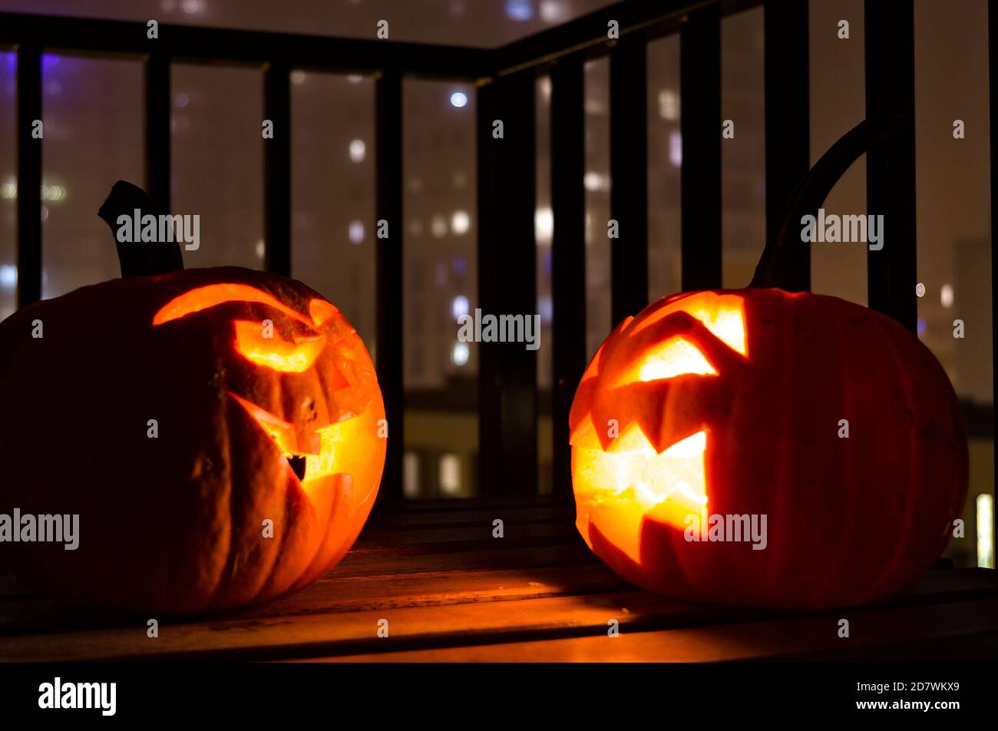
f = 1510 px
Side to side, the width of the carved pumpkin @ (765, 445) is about 25.2 cm.
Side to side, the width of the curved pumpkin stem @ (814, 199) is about 2.1 cm.
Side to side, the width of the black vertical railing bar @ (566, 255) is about 3.3 cm.
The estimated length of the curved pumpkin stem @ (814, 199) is 15.4 cm.
